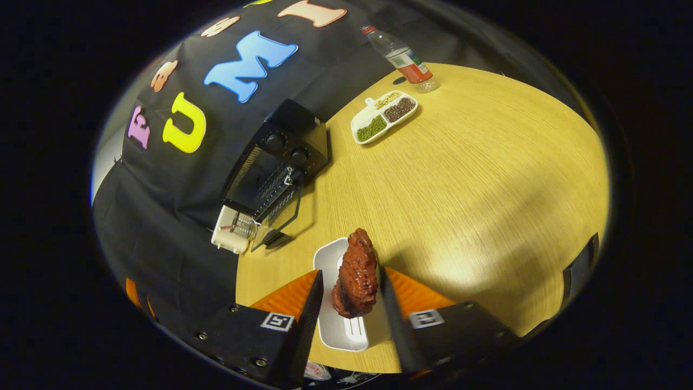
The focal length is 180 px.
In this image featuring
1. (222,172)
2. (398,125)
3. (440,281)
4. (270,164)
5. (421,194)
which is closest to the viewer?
(440,281)

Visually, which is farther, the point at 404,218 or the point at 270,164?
the point at 270,164

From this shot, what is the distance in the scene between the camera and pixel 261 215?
0.466m

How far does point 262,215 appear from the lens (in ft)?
1.528

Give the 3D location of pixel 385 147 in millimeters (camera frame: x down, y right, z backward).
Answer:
(-99, 63, -283)

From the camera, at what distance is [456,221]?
0.481 ft

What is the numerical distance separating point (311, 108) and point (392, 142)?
46.0 cm

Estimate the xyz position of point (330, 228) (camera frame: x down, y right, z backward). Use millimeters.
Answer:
(58, -30, -290)

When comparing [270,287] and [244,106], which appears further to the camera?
[244,106]

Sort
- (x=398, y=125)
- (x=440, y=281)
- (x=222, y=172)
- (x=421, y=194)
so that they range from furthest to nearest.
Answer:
(x=222, y=172), (x=398, y=125), (x=421, y=194), (x=440, y=281)

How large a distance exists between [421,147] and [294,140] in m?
0.248

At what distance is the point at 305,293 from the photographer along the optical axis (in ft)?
0.334

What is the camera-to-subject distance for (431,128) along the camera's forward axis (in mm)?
222

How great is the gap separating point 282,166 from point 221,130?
1.452 feet

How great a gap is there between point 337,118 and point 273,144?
1.017ft

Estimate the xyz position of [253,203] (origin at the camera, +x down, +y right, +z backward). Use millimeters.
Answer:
(17, -296, -491)

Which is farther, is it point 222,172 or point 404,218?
point 222,172

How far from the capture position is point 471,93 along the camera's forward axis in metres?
0.181

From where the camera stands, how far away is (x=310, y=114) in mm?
487

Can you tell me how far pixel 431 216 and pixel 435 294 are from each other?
0.102 metres

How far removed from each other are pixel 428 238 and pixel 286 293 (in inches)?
5.58

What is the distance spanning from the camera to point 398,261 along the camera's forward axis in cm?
17.1

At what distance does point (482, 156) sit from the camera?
0.147 metres
